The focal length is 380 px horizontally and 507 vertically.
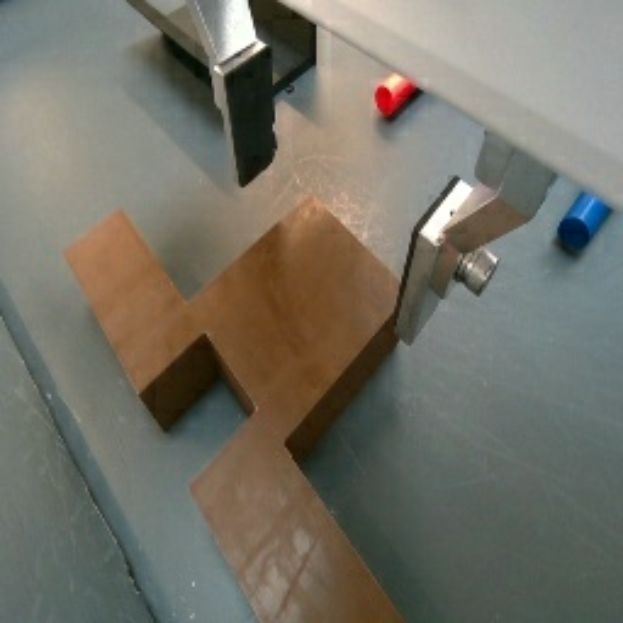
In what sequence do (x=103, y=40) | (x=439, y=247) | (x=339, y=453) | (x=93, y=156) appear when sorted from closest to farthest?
(x=439, y=247)
(x=339, y=453)
(x=93, y=156)
(x=103, y=40)

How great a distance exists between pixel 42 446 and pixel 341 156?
0.628 ft

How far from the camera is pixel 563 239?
0.20 m

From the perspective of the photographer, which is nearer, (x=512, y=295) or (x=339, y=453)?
(x=339, y=453)

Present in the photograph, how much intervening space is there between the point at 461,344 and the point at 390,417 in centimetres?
4.5

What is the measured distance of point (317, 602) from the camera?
110 millimetres

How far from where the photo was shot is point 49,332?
7.45 inches

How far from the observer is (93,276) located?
0.17 m

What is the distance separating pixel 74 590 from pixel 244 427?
0.07m

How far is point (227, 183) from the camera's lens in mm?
230

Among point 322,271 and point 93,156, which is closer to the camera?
point 322,271

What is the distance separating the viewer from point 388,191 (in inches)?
8.77

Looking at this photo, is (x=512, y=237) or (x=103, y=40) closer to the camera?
(x=512, y=237)

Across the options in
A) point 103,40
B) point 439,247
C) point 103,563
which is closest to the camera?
point 439,247

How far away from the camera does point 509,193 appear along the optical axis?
0.304ft

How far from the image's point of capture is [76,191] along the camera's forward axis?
233 millimetres

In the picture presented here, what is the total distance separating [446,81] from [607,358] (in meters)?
0.16

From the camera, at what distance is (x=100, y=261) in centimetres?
16.8

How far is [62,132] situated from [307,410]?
0.785 ft

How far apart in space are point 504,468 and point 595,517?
1.31 inches

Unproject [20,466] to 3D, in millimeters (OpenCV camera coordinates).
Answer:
(-107, 44, 141)

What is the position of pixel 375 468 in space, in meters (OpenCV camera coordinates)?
(0.029, 0.049, 0.156)

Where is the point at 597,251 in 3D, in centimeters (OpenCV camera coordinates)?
(15.5, -2.3, 19.9)
